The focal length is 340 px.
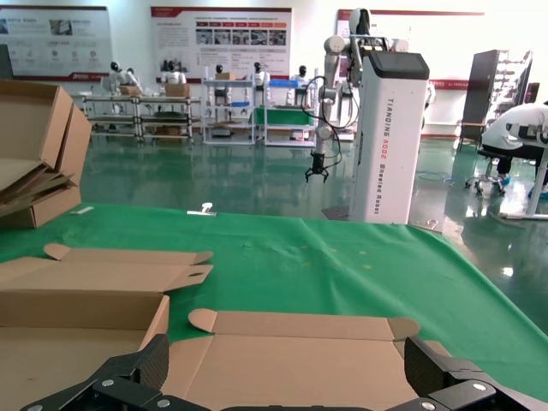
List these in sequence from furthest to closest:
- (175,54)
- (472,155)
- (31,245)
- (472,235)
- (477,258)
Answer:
(175,54) → (472,155) → (472,235) → (477,258) → (31,245)

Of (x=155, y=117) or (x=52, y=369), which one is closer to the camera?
(x=52, y=369)

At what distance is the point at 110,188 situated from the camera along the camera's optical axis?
11.266ft

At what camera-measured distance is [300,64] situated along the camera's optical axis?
586.4 cm

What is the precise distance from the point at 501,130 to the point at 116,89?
18.970 feet

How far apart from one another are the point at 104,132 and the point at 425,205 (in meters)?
5.554

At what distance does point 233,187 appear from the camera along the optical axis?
361.7 centimetres

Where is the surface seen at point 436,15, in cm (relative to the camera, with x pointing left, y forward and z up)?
(-253.9, 524.3, 302.6)

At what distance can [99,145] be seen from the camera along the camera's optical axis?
550.6 centimetres

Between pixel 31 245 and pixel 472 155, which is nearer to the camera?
pixel 31 245

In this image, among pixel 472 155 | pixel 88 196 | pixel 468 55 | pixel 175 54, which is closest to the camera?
pixel 88 196

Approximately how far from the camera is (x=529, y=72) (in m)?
4.060

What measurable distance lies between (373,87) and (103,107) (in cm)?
584.7

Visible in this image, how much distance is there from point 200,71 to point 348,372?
21.019 feet

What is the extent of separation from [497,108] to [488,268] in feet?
10.025

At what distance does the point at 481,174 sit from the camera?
3.923 metres

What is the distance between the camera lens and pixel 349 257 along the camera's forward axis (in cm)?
65.2

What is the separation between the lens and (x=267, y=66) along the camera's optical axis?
5.921 meters

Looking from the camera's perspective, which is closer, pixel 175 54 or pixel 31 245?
pixel 31 245

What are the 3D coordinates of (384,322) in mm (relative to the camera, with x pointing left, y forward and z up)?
(-151, 463, -160)

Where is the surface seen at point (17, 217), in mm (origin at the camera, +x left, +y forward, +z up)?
(560, 719, -23)

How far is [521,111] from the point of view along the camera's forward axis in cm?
272.5

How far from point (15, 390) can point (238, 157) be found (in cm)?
483.0
